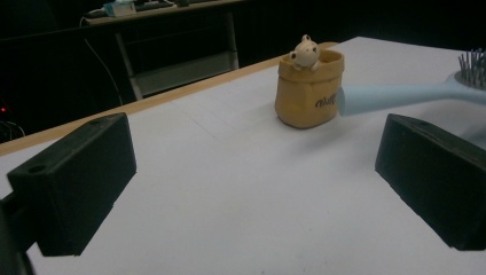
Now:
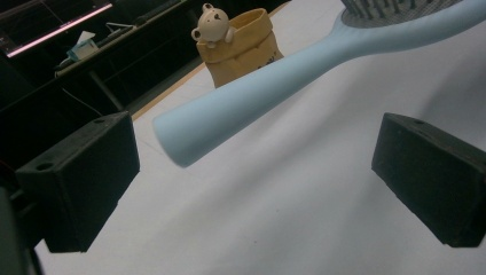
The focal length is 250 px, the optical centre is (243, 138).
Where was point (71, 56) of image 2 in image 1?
[107, 9]
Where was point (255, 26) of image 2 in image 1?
[334, 66]
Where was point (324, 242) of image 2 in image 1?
[366, 243]
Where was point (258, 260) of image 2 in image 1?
[313, 243]
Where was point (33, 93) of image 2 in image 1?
[63, 32]
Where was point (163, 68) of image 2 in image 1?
[183, 52]
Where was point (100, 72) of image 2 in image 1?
[124, 34]
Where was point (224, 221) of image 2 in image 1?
[281, 208]
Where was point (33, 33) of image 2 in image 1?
out of view
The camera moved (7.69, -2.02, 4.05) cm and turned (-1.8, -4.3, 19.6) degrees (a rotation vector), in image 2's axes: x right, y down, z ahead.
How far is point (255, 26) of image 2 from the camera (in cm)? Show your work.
In image 1: (334, 66)
Lens distortion: small
Without the rotation = (334, 66) rotated by (1.8, 4.3, -19.6) degrees = (324, 25)
Shift in x = 324 − 255 = 69 px
Pixels from centre = 324 − 243 = 81 px
Depth = (focal length × move right − pixels from centre × move ahead) / shift = (250 × 7.69 − 81 × 4.05) / 69 = (1922.5 − 328.05) / 69 = 1594.45 / 69 = 23.1 cm
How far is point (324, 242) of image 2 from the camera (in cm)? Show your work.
In image 1: (366, 243)
Lens distortion: small
Without the rotation = (366, 243) rotated by (1.8, 4.3, -19.6) degrees = (417, 187)
Shift in x = 417 − 324 = 93 px
Pixels from centre = 417 − 243 = 174 px
Depth = (focal length × move right − pixels from centre × move ahead) / shift = (250 × 7.69 − 174 × 4.05) / 93 = (1922.5 − 704.7) / 93 = 1217.8 / 93 = 13.1 cm
